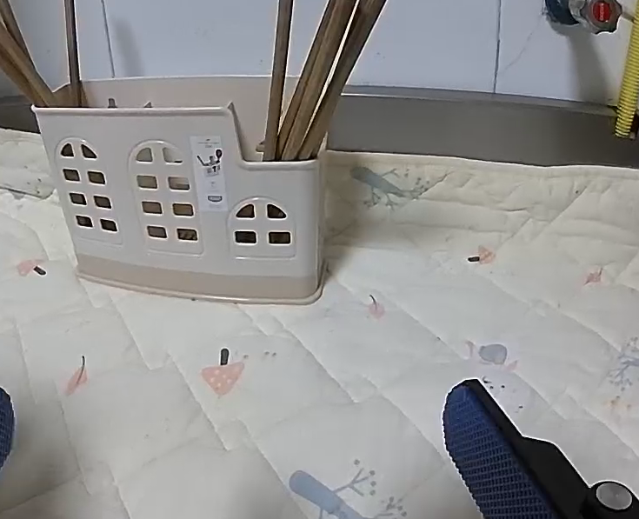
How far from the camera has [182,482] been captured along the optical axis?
0.820 feet

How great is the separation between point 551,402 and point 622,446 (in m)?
0.055

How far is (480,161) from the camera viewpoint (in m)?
0.422

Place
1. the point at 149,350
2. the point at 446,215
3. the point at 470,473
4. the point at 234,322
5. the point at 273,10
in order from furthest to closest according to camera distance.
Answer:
the point at 446,215, the point at 273,10, the point at 234,322, the point at 149,350, the point at 470,473

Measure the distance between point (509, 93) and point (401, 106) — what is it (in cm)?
9.9

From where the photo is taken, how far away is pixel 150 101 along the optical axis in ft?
1.174

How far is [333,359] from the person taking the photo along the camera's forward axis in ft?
1.077

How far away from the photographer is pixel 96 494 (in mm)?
239

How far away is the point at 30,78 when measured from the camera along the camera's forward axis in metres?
0.293

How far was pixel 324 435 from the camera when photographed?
0.280 metres

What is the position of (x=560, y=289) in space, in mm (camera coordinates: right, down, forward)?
(188, 24, 386)

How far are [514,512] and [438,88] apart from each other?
15.44 inches

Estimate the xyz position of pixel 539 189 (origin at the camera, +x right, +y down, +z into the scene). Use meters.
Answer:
(0.185, -0.056, 0.419)

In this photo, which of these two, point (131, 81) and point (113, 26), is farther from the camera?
point (113, 26)

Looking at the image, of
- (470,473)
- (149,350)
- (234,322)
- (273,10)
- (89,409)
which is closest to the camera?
(470,473)

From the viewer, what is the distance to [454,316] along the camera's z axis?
362 millimetres

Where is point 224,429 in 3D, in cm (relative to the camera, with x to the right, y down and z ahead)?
(-5.0, 9.4, 28.2)

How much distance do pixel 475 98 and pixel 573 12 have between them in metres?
0.109

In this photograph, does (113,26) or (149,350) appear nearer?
(149,350)

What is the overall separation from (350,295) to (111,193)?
181 millimetres

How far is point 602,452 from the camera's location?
10.32 inches

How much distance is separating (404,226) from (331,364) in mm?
154
